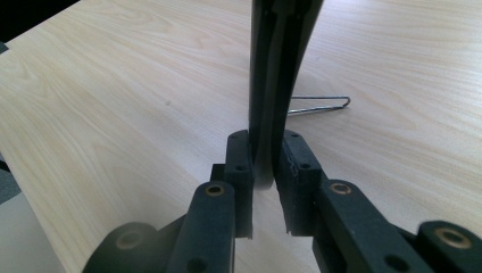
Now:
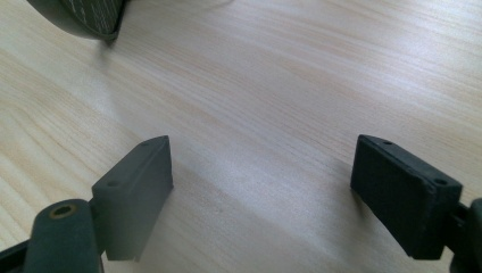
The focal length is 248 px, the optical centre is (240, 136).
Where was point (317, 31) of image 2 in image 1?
[434, 157]
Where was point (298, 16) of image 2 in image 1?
[412, 140]
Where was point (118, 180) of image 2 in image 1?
on the gripper
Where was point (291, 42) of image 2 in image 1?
[410, 169]
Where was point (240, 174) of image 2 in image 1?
out of view
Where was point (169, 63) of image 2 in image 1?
hidden
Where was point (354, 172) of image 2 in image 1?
on the gripper
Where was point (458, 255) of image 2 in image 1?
on the gripper
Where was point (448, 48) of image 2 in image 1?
out of view
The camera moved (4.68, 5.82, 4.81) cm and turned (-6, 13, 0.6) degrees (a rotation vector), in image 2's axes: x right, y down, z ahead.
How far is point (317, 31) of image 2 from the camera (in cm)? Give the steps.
Same point in image 1: (434, 157)
Lens distortion: small
Corrected for the turn = (434, 157) rotated by (6, -13, -0.6) degrees = (355, 128)
Shift in y = 128 - 31 = 97 px
Pixels from centre = 128 - 136 = -8 px
Depth = (focal length × move down - pixels from centre × move ahead) / shift = (248 × 5.82 - (-8) × 4.81) / 97 = (1443.36 - (-38.48)) / 97 = 1481.84 / 97 = 15.3 cm
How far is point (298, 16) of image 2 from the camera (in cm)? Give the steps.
Same point in image 1: (412, 140)
Lens distortion: small
Corrected for the turn = (412, 140) rotated by (6, -13, -0.6) degrees = (339, 114)
Shift in y = 114 - 16 = 98 px
Pixels from centre = 114 - 136 = -22 px
Depth = (focal length × move down - pixels from centre × move ahead) / shift = (248 × 5.82 - (-22) × 4.81) / 98 = (1443.36 - (-105.82)) / 98 = 1549.18 / 98 = 15.8 cm
